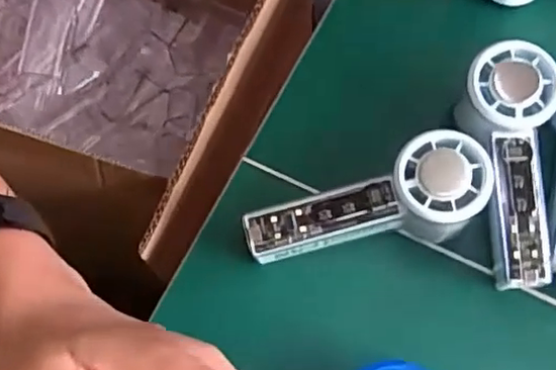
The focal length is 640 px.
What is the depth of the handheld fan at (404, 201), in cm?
41.0
